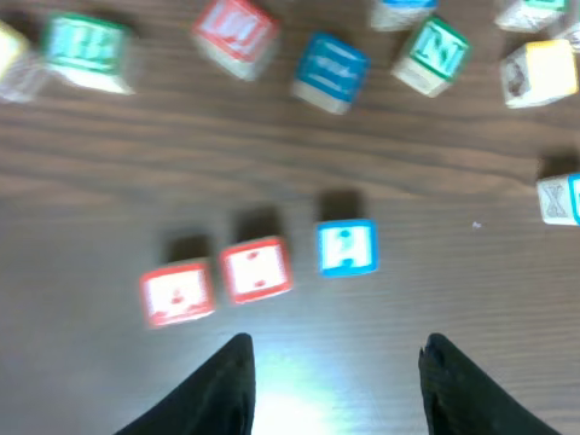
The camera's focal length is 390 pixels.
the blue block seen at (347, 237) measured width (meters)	0.033
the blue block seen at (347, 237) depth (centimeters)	22.2
